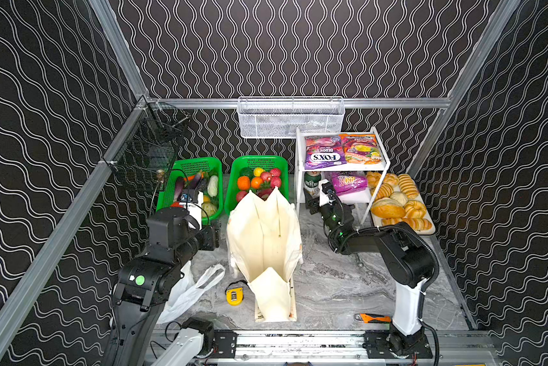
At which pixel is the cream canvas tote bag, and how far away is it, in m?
(263, 239), 0.989 m
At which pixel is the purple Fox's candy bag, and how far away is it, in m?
(319, 151), 0.795 m
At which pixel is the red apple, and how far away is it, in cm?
(275, 181), 114.0 cm
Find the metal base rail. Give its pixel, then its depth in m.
(221, 345), 0.755 m
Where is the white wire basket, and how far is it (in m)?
(256, 117), 0.866 m
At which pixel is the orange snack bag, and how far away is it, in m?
(363, 149), 0.800 m
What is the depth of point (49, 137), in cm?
55.6
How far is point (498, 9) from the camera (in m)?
0.725
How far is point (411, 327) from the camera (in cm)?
63.0
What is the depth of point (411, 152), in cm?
115.8
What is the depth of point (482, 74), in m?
0.818
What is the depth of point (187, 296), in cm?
79.4
